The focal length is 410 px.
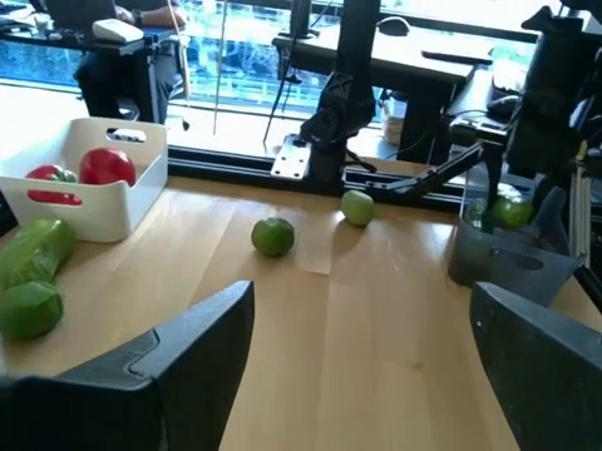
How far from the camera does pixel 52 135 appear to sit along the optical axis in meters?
0.557

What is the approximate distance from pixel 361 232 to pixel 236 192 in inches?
7.88

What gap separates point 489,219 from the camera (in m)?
0.484

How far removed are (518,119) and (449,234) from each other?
0.202 metres

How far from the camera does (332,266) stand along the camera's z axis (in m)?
0.493

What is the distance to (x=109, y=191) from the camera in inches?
17.99

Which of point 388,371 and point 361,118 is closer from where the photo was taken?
point 388,371

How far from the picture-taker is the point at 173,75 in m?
2.459

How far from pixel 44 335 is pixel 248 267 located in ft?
0.673

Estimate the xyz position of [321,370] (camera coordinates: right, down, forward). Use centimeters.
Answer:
(1.9, 13.2, 36.8)

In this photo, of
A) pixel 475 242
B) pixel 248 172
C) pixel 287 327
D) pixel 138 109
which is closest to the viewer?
pixel 287 327

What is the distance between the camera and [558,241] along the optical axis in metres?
0.547

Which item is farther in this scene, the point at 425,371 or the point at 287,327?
the point at 287,327

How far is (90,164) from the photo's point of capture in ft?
1.765

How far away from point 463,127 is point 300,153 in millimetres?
312

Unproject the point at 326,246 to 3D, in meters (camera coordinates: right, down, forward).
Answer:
(0.034, 0.027, 0.527)

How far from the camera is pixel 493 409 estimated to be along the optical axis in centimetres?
34.5

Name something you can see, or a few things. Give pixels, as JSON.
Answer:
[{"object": "white basket", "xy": [99, 177]}]
